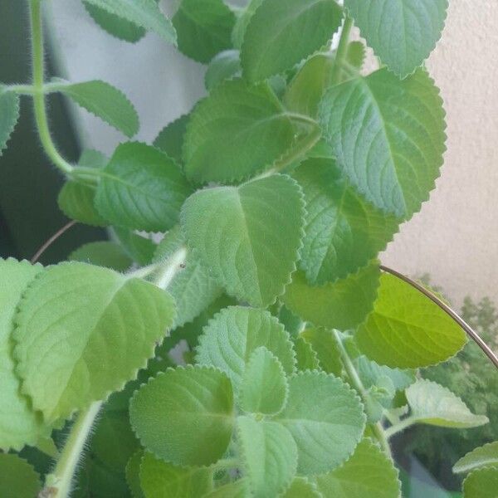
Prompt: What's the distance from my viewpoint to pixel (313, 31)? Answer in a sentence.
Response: From the viewpoint of this photo, pixel (313, 31) is 17.3 inches away.

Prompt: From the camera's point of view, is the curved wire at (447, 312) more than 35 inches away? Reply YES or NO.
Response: NO

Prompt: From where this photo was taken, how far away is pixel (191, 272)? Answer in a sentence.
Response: The distance between the camera and pixel (191, 272) comes out to 17.7 inches.

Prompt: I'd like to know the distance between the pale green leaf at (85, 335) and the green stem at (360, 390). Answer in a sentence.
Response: The direct distance between the pale green leaf at (85, 335) and the green stem at (360, 390) works out to 6.6 inches.

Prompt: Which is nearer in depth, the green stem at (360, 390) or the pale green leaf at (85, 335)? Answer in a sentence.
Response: Of the green stem at (360, 390) and the pale green leaf at (85, 335), the one in front from the camera's view is the pale green leaf.

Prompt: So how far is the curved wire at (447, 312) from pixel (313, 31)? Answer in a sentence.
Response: The distance of the curved wire at (447, 312) from pixel (313, 31) is about 5.7 inches.

